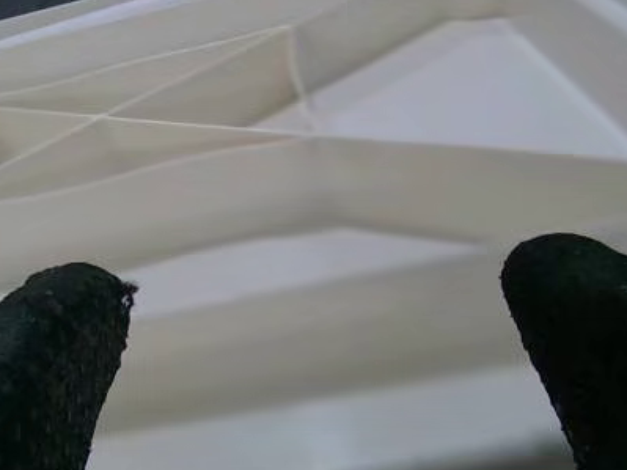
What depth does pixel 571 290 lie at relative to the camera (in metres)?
0.085

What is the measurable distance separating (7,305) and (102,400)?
0.021 m

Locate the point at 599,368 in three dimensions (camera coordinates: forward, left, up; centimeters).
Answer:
(7.9, -3.4, -1.6)

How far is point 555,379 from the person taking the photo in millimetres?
89

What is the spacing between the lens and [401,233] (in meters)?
0.174

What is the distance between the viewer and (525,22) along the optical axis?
10.89 inches

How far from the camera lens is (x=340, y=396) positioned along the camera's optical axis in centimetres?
13.0

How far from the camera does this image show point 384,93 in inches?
10.02

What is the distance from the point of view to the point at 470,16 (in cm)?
29.8

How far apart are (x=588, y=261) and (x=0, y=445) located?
0.240 ft

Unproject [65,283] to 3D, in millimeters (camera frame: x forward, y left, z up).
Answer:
(86, 34, -7)

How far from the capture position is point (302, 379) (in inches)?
5.26

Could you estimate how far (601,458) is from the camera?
7.9 cm

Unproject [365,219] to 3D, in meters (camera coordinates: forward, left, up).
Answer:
(0.184, -0.015, 0.004)
